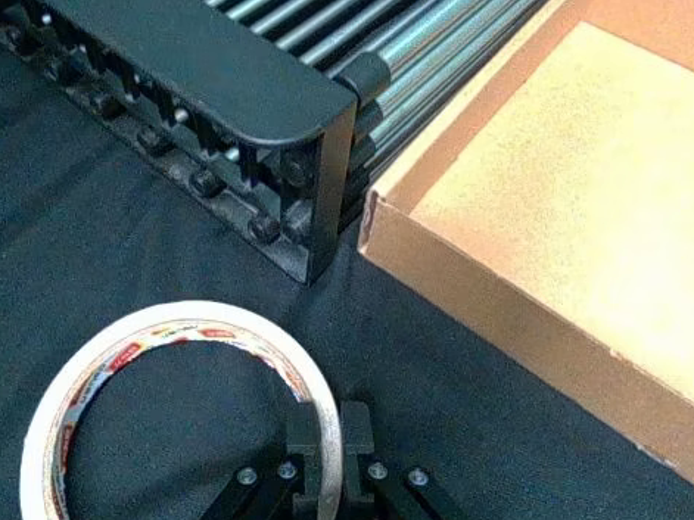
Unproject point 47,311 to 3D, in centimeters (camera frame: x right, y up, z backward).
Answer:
(-10.7, -1.9, -20.1)

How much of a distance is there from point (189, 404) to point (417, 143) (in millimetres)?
118

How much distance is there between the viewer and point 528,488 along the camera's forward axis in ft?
0.60

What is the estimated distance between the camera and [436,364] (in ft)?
0.67

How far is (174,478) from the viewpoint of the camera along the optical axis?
0.578 ft

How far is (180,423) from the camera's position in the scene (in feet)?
0.61

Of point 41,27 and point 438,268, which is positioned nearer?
point 438,268

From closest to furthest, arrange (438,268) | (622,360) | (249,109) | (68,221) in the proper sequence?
(249,109)
(622,360)
(438,268)
(68,221)

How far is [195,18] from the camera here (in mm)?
158

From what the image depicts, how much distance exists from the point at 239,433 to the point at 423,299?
81 mm

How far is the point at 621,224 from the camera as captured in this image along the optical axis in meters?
0.24

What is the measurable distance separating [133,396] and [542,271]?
155mm

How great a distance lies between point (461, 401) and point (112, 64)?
194 millimetres

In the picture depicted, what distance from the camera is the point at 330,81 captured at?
14.8 centimetres

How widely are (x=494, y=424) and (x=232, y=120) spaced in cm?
12.8

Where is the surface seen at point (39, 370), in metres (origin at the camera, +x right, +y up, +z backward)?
(-0.104, -0.037, -0.189)

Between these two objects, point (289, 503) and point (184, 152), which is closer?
point (289, 503)

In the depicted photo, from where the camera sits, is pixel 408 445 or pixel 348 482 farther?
pixel 408 445

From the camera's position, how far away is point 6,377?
186 millimetres

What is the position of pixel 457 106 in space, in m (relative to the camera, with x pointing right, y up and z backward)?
(0.041, 0.057, -0.217)

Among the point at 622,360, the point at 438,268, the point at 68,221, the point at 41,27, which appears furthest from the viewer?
the point at 41,27

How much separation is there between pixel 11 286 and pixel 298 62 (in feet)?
0.45

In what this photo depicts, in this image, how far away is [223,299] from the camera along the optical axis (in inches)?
8.24
